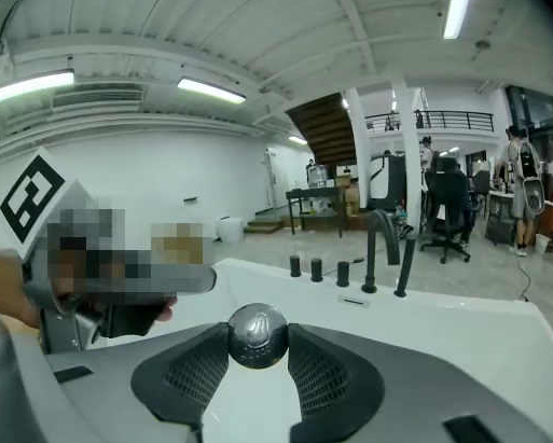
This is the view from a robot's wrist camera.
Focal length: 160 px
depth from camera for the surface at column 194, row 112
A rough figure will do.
284 centimeters.

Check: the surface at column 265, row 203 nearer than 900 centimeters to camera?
Yes

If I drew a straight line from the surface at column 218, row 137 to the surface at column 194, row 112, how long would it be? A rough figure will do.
approx 80 centimeters

